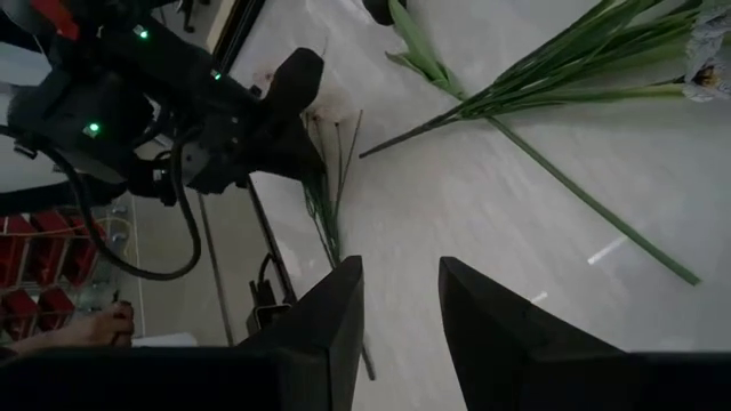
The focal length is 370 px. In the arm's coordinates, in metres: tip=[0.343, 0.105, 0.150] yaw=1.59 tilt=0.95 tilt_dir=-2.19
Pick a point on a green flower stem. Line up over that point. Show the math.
Green flower stem: at (676, 267)
Going straight down, the gripper lands at: (587, 267)
Gap right in the picture ≈ 0.040 m
Gap up in the picture ≈ 0.000 m
Picture right, in the arm's axes = (cos(yaw), sin(yaw)) = (cos(1.59), sin(1.59)) = (-0.019, 1.000)
Picture up, in the arm's axes = (-sin(yaw), cos(yaw)) = (-1.000, -0.019)
Move = gap right * picture right + gap up * picture up = 0.040 * (-0.019, 1.000) + 0.000 * (-1.000, -0.019) = (-0.001, 0.040) m
New position = tip + move = (0.343, 0.105) + (-0.001, 0.040) = (0.342, 0.145) m
Distance to move = sqrt((-0.001)^2 + 0.040^2) = 0.040 m
Lined up to begin with (within 0.02 m)? 0.040 >= 0.02, so no
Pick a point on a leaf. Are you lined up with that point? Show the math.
Leaf: at (423, 57)
Going straight down, the gripper lands at: (587, 267)
Gap right in the picture ≈ -0.103 m
Gap up in the picture ≈ 0.166 m
Picture right, in the arm's axes = (cos(yaw), sin(yaw)) = (cos(1.59), sin(1.59)) = (-0.019, 1.000)
Picture up, in the arm's axes = (-sin(yaw), cos(yaw)) = (-1.000, -0.019)
Move = gap right * picture right + gap up * picture up = -0.103 * (-0.019, 1.000) + 0.166 * (-1.000, -0.019) = (-0.164, -0.106) m
New position = tip + move = (0.343, 0.105) + (-0.164, -0.106) = (0.179, -0.001) m
Distance to move = sqrt((-0.164)^2 + (-0.106)^2) = 0.195 m
Lined up (within 0.02 m)? 0.195 >= 0.02, so no
